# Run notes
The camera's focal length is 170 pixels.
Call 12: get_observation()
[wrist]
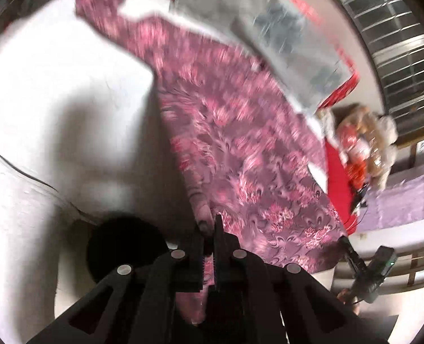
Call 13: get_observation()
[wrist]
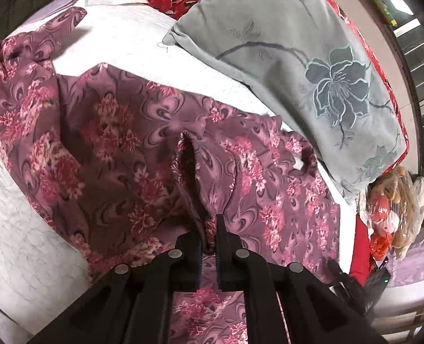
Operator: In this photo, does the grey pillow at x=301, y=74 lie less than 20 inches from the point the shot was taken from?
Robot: yes
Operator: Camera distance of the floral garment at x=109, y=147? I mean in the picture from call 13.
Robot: 5.1 inches
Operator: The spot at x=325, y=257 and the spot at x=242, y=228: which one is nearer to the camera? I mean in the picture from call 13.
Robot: the spot at x=242, y=228
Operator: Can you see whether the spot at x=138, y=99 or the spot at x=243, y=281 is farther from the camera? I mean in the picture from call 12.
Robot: the spot at x=138, y=99
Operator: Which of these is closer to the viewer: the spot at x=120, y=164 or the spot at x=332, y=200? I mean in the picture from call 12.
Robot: the spot at x=120, y=164
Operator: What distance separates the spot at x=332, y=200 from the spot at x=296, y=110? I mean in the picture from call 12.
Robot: 17.7 inches
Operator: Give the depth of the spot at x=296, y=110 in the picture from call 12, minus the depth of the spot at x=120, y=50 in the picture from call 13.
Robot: 14.4 inches
